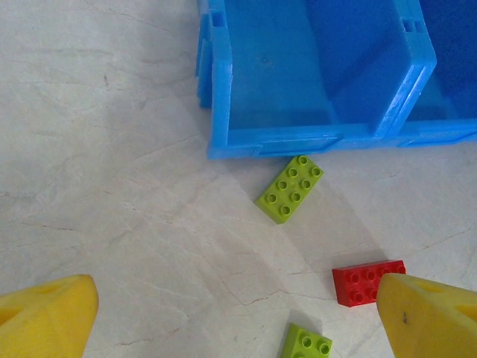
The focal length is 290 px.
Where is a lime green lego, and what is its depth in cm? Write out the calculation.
Location: (279, 201)
Edges: (267, 214), (314, 162)
Span in pixels = √((314 − 267)² + (214 − 162)²) = 70 px
Real span ≈ 6.6 cm
Distance = focal length × real span / span in pixels = 290 × 6.6 / 70 = 27.3 cm
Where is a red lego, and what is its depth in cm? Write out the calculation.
Location: (356, 283)
Edges: (367, 264), (374, 302)
Span in pixels = √((374 − 367)² + (302 − 264)²) = 39 px
Real span ≈ 3.3 cm
Distance = focal length × real span / span in pixels = 290 × 3.3 / 39 = 24.5 cm
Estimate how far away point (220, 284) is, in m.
0.253
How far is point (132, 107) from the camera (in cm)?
27.5
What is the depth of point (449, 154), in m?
0.333
